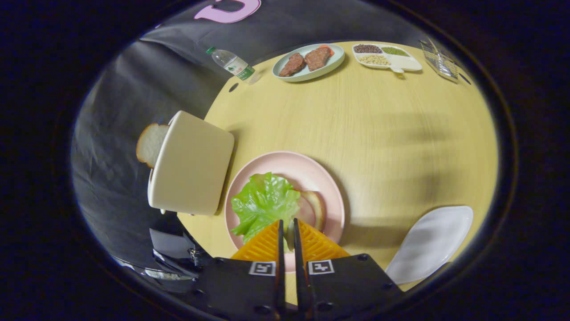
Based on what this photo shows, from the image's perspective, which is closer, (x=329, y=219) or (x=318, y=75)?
(x=329, y=219)

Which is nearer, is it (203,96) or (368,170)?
(368,170)

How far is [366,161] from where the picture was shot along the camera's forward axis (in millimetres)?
182

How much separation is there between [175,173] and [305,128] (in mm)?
263

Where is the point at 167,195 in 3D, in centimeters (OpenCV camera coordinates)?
(-22.8, 6.2, 19.9)

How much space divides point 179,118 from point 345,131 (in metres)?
0.30

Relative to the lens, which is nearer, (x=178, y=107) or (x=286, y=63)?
(x=286, y=63)

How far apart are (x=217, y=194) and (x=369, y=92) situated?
398 mm

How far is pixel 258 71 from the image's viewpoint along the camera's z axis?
45.3cm

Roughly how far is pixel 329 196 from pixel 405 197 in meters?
0.10

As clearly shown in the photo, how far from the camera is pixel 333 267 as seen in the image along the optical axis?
60 mm

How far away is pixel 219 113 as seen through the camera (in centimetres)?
47.9

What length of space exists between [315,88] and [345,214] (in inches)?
11.08

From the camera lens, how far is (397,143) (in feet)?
0.53

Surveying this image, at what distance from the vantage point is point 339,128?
0.22 meters

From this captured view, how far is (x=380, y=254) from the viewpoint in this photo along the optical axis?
12.9cm

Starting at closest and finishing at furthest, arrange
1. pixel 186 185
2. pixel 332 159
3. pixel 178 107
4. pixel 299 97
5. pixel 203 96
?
pixel 332 159
pixel 186 185
pixel 299 97
pixel 178 107
pixel 203 96

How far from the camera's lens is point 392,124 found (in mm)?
171

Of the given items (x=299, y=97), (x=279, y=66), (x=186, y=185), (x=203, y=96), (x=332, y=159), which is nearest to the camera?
(x=332, y=159)

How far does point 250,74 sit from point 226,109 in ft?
0.54

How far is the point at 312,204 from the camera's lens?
181 millimetres

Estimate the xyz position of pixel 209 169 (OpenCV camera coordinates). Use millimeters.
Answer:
(-171, 7, 280)

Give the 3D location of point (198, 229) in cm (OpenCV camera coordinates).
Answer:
(-28.0, 22.4, 34.9)
